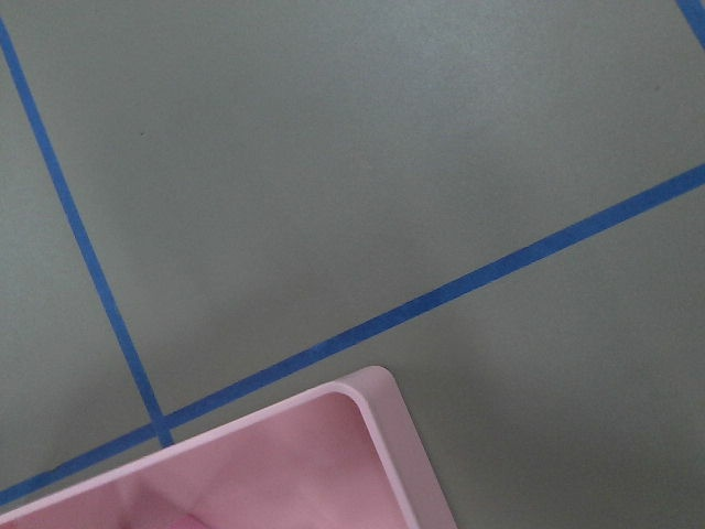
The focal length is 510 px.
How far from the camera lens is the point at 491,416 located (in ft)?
0.967

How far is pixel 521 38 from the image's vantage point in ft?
0.963

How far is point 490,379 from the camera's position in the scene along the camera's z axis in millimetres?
295

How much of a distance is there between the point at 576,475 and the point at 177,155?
0.317m

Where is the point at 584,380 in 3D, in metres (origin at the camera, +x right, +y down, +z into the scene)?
(0.129, 0.066, 0.283)

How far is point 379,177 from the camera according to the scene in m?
0.312

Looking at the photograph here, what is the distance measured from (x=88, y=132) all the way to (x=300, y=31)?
0.170 m

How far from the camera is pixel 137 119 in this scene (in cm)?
35.5

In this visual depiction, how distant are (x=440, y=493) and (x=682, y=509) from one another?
12.8cm

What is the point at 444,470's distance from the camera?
30.1 centimetres

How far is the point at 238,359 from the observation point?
13.14 inches

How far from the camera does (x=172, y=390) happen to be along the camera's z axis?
1.132ft

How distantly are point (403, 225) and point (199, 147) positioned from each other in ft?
0.489

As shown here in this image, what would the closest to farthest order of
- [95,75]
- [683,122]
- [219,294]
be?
[683,122], [219,294], [95,75]

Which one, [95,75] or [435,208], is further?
[95,75]

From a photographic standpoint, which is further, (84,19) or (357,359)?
(84,19)

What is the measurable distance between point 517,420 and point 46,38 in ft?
1.377

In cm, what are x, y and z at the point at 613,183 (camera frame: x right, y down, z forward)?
(14.4, -4.4, 28.1)

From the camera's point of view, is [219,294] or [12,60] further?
[12,60]

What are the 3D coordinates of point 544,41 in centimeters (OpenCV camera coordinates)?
(11.0, -12.7, 29.0)

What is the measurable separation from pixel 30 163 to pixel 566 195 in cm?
37.3

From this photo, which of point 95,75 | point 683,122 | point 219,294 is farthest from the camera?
point 95,75

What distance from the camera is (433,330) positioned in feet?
0.996
